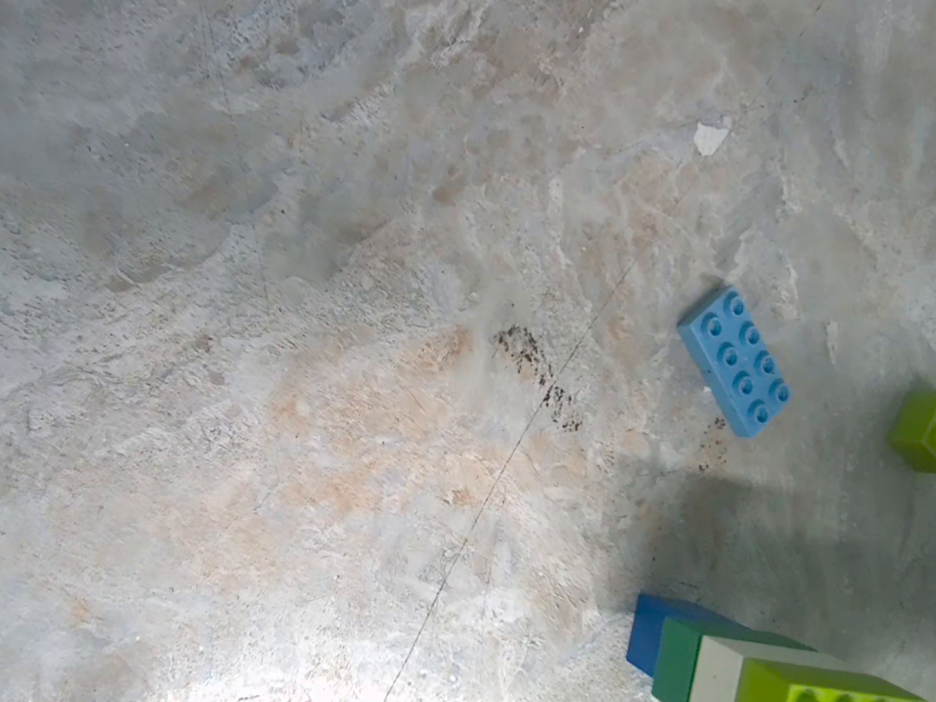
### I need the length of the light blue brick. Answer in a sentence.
Taking its longest dimension, the light blue brick measures about 6.7 cm.

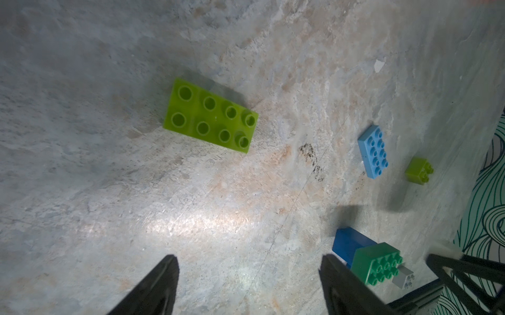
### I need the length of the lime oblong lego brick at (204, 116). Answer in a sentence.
Taking its longest dimension, the lime oblong lego brick at (204, 116) measures about 6.4 cm.

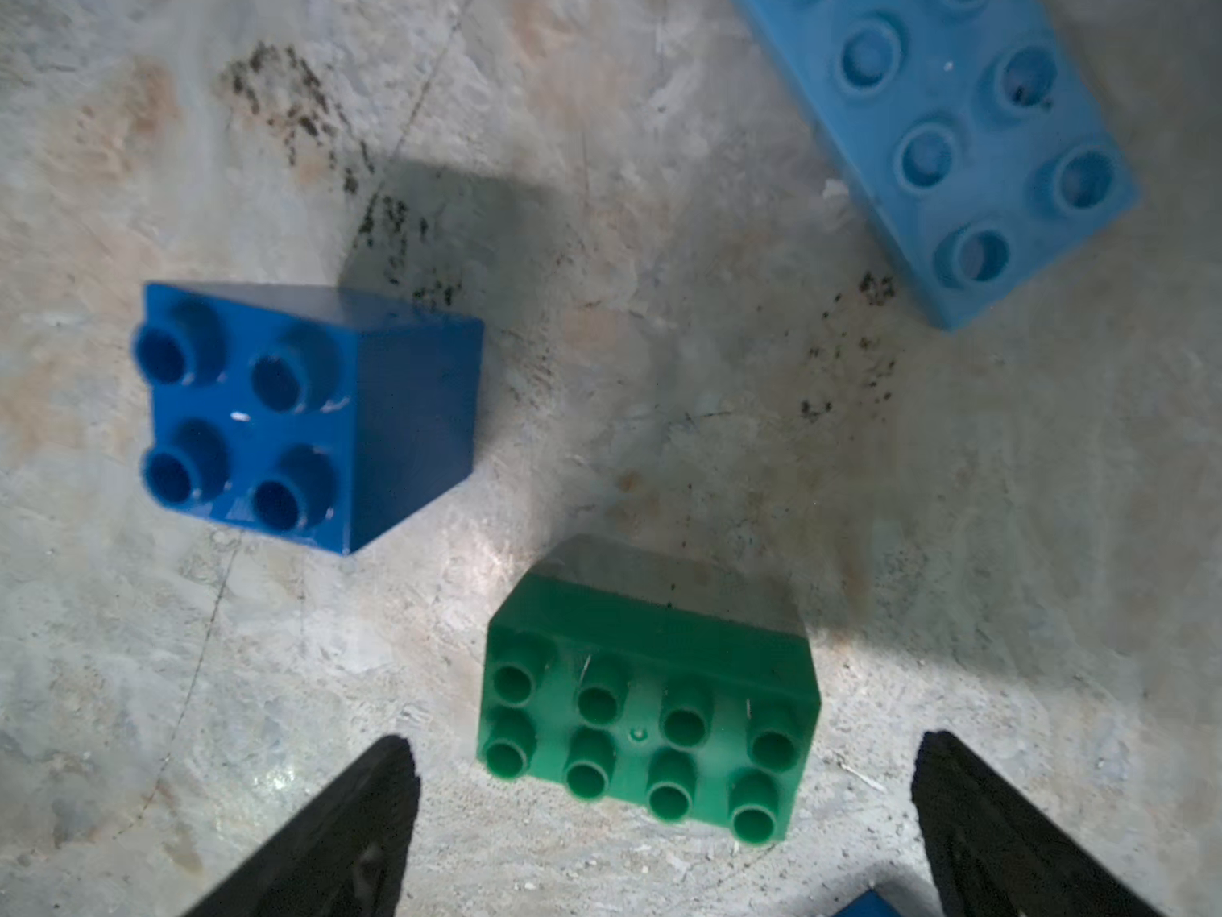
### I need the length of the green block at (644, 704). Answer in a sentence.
Taking its longest dimension, the green block at (644, 704) measures about 6.0 cm.

